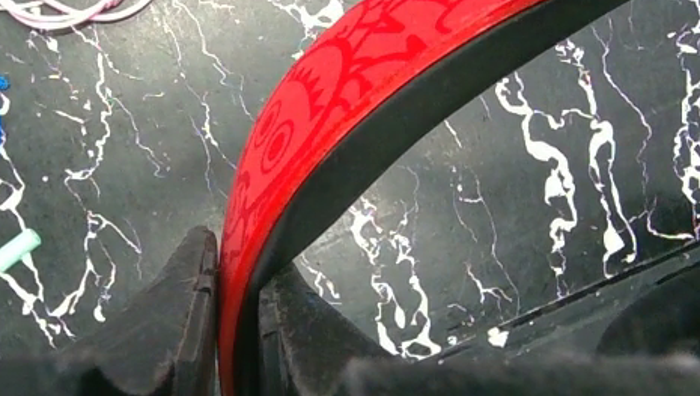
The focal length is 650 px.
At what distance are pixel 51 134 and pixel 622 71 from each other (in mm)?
386

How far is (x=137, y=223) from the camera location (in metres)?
0.40

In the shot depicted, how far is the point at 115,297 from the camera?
0.40 m

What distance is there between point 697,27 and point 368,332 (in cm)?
31.6

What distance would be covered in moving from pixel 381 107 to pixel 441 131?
359 mm

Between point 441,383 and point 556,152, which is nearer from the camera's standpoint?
point 441,383

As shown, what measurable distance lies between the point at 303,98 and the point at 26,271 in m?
0.34

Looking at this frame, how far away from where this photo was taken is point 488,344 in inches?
19.03

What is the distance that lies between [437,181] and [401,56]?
0.36 metres

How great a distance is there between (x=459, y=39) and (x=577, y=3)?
18mm

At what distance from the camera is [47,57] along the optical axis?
0.37 metres

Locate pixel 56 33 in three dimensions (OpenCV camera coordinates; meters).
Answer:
(-0.176, -0.099, 0.366)

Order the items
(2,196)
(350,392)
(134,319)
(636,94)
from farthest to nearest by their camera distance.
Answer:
(636,94), (2,196), (134,319), (350,392)

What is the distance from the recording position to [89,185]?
0.39 metres

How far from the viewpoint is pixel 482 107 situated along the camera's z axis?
1.489 feet

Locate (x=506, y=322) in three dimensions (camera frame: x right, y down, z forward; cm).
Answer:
(10.7, 8.7, 48.4)

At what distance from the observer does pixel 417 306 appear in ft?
1.51

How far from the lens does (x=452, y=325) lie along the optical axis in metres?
0.47

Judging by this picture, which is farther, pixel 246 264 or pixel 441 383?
pixel 246 264

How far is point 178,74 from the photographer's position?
1.283 feet

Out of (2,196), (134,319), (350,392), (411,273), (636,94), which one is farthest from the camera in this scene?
(636,94)

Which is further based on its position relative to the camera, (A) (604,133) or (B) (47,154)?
(A) (604,133)

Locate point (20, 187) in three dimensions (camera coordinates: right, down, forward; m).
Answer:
(-0.201, -0.006, 0.372)
